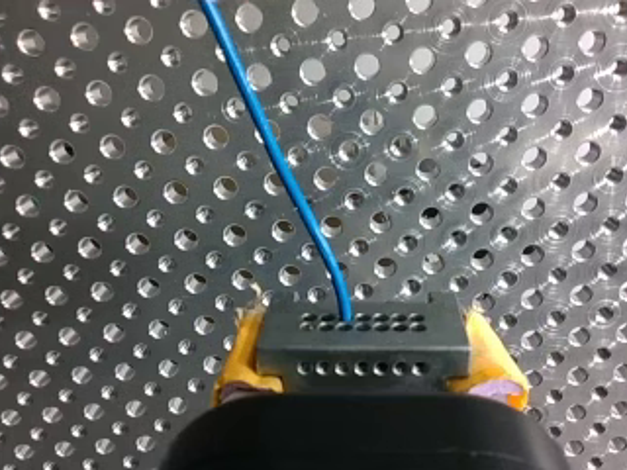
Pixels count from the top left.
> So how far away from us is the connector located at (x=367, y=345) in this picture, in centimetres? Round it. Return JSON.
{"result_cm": 11}
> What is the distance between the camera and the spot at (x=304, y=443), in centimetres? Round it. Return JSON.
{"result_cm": 8}
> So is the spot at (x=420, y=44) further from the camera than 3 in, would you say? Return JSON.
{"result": true}
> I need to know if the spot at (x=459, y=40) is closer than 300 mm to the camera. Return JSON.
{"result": true}
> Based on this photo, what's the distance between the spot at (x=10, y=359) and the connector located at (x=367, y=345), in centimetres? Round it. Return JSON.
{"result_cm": 22}
